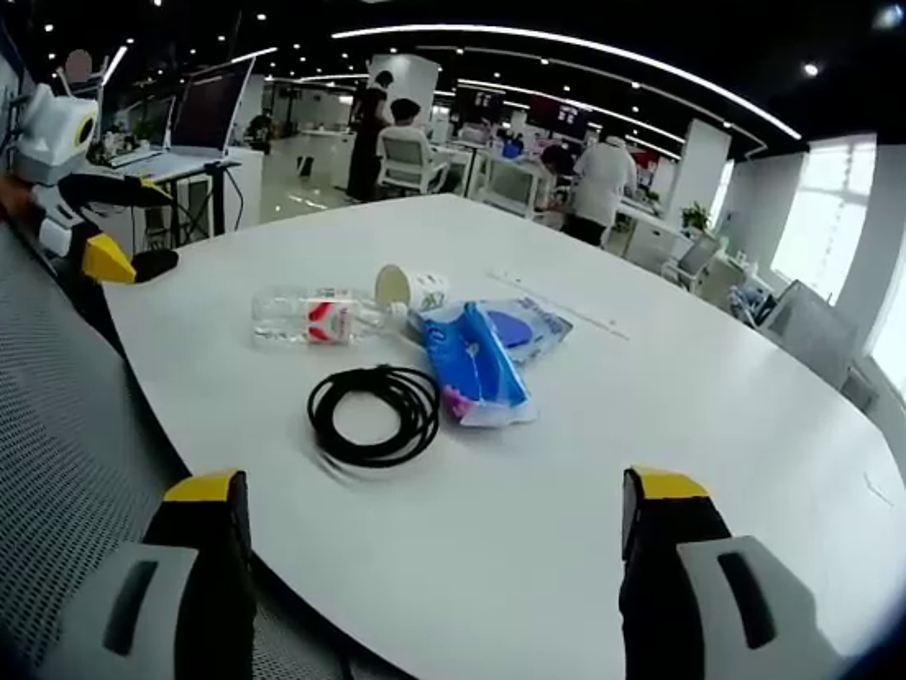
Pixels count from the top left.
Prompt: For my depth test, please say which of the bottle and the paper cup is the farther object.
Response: paper cup

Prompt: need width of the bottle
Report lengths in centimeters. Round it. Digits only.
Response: 6

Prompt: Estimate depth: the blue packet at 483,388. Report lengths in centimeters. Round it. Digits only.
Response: 32

